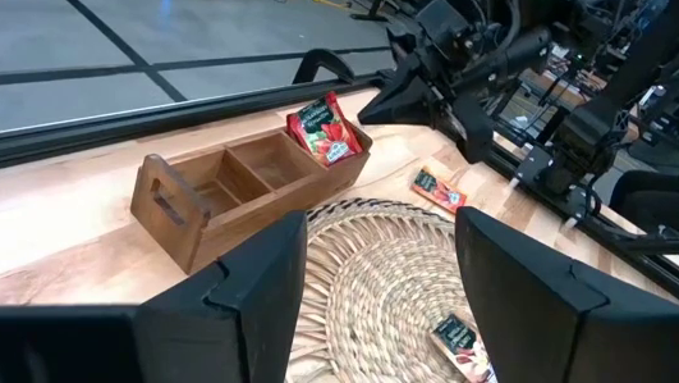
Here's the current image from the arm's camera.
### to avoid bumping into the wooden divided tray at (220, 183), should the gripper go left or right?
right

### Image-frame direction for moving the red strawberry sachet at (320, 128) into line with the gripper: left or right?
right

